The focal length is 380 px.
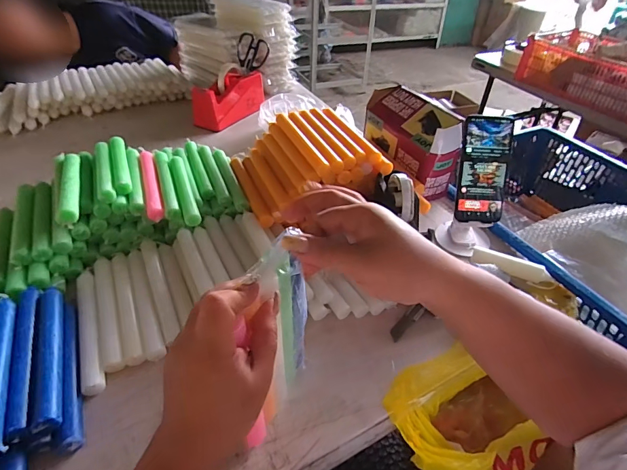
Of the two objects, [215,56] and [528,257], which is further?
[215,56]

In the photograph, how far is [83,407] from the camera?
436 millimetres

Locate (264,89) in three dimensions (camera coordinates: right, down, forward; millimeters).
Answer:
(-138, -420, 1123)

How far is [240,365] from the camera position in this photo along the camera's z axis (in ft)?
0.85

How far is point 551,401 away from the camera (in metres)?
0.28

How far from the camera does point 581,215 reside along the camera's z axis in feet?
2.47

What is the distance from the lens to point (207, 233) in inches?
24.43

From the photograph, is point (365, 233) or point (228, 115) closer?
point (365, 233)

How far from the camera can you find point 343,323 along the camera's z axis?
0.52 m

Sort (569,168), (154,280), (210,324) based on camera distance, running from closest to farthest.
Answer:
1. (210,324)
2. (154,280)
3. (569,168)

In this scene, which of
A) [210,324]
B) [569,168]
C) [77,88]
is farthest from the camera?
[77,88]

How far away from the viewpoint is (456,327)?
11.06 inches

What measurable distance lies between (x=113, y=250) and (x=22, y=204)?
0.16m

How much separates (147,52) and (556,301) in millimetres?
1406

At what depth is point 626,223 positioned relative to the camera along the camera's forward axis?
2.233 ft

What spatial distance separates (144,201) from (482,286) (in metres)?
0.52

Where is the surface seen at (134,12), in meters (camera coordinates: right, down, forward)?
(-0.570, -0.714, 1.281)

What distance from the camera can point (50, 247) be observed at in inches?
22.01

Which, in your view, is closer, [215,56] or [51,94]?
[51,94]

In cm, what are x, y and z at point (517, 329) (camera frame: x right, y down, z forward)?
(15.4, 7.1, 27.6)

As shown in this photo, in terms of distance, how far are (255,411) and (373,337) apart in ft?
0.92

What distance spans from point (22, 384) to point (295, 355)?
0.909 ft

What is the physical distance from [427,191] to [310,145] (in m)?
0.26
